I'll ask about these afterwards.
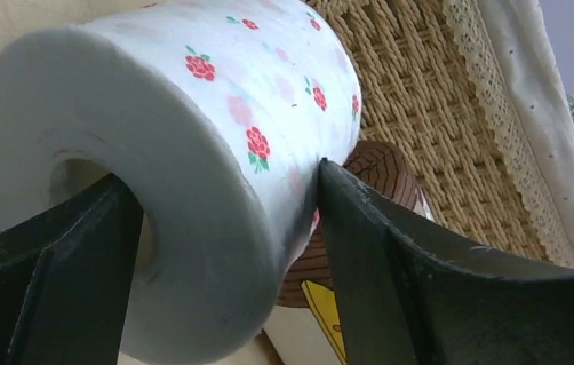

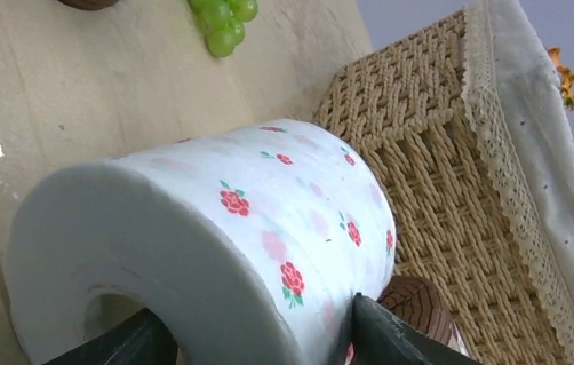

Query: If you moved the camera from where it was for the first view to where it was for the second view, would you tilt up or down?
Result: up
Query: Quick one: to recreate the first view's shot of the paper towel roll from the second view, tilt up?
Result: no
